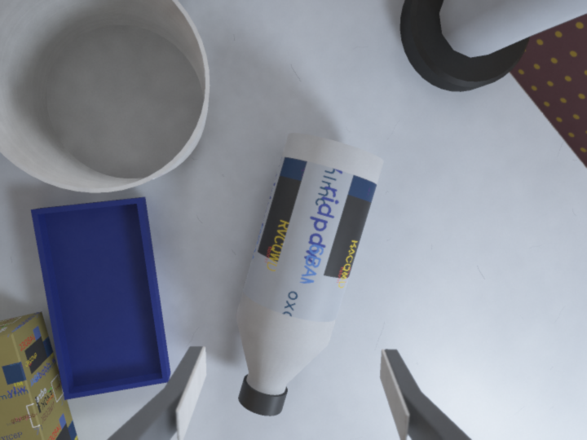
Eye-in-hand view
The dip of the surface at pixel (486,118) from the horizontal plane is 0°.
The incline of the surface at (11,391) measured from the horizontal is 0°.
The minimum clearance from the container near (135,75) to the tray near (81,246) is 0.010 m.
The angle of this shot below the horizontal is 79°.
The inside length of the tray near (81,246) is 0.118 m.
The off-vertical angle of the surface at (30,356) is 0°.
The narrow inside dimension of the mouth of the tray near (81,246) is 0.059 m.
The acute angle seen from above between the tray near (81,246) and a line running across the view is 84°.
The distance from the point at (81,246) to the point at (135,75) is 0.116 m.
